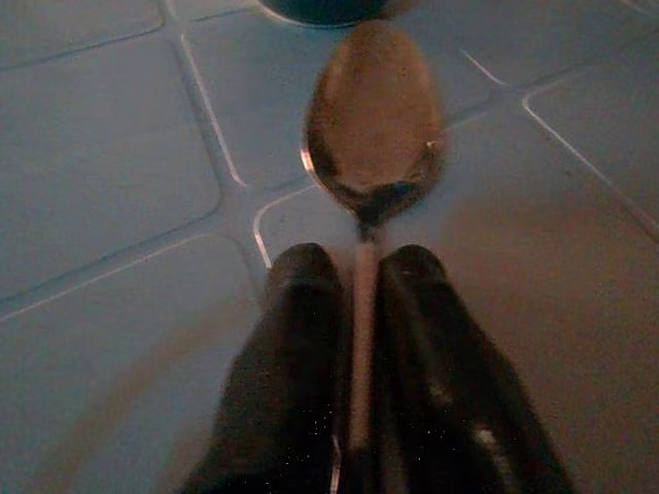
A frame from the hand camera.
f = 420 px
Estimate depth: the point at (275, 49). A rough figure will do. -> About 0.15 metres
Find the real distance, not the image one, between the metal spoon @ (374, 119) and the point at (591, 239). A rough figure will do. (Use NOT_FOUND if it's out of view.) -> About 0.07 metres
